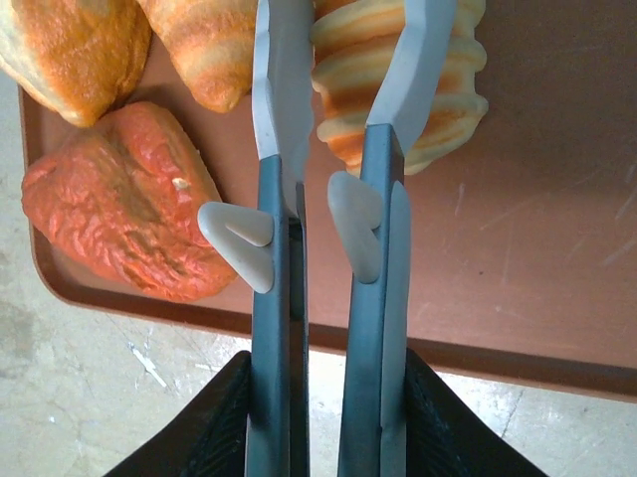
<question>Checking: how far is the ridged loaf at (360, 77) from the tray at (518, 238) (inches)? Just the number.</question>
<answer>3.9</answer>
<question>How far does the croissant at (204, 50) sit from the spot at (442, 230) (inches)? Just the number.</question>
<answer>5.2</answer>
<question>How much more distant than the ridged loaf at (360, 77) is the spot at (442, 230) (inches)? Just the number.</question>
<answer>2.0</answer>
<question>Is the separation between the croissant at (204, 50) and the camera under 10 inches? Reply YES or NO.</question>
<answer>YES.</answer>
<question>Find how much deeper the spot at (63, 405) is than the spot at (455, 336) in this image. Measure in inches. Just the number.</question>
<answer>4.0</answer>
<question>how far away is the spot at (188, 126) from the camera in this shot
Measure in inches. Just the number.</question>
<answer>8.3</answer>
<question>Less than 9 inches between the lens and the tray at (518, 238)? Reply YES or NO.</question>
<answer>YES.</answer>
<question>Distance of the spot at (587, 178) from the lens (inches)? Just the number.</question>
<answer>6.1</answer>
